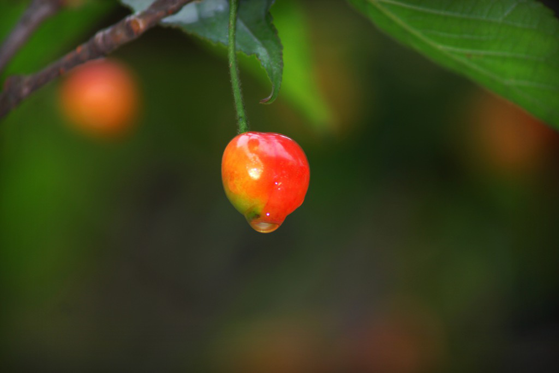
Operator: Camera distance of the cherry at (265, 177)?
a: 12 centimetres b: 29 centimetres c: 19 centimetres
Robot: a
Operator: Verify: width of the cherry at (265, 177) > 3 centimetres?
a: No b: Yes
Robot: a
